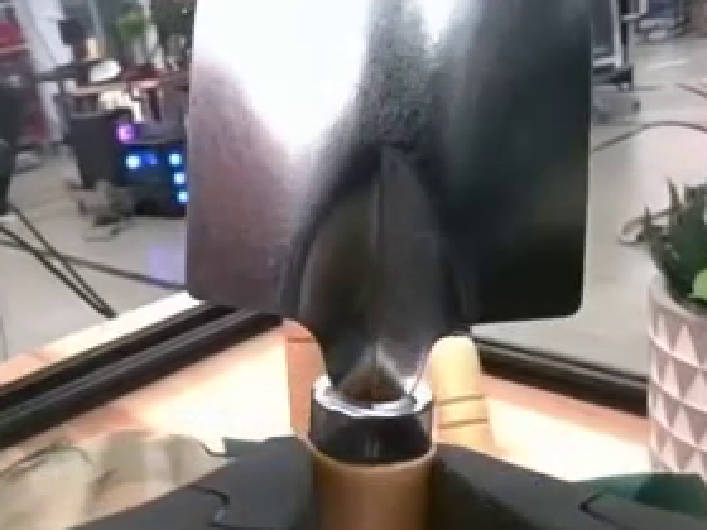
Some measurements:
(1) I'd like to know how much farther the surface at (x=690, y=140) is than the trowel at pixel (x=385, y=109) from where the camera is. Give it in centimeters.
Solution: approximately 473.4 cm
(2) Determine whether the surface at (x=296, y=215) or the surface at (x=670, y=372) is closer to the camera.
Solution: the surface at (x=296, y=215)
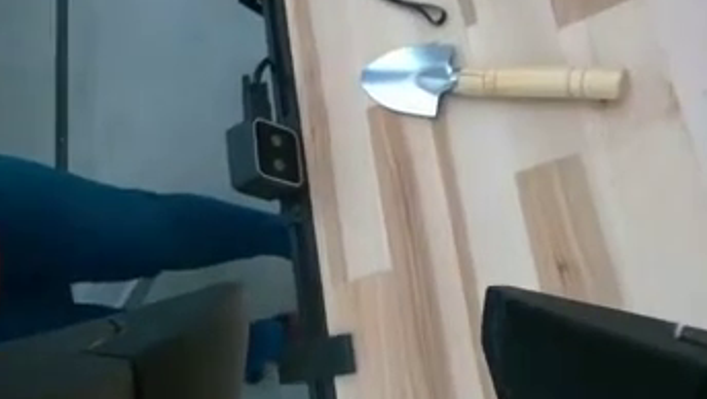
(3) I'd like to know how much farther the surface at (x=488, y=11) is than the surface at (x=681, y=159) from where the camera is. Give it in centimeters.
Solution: approximately 7.3 cm
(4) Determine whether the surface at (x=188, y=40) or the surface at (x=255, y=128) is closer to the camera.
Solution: the surface at (x=255, y=128)
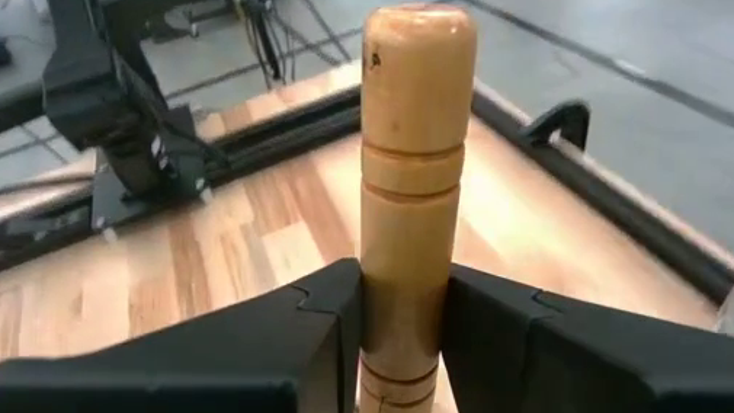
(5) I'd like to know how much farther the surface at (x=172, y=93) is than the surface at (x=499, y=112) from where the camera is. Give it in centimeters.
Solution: approximately 226.0 cm
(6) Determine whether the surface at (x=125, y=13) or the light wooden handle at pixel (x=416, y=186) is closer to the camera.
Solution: the light wooden handle at pixel (x=416, y=186)
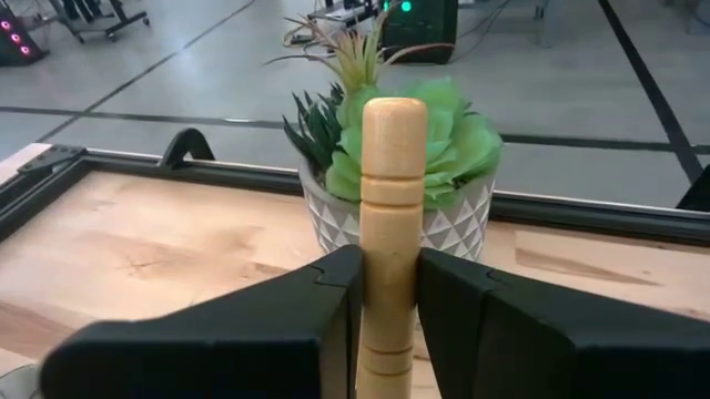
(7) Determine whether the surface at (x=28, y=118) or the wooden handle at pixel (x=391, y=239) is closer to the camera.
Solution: the wooden handle at pixel (x=391, y=239)
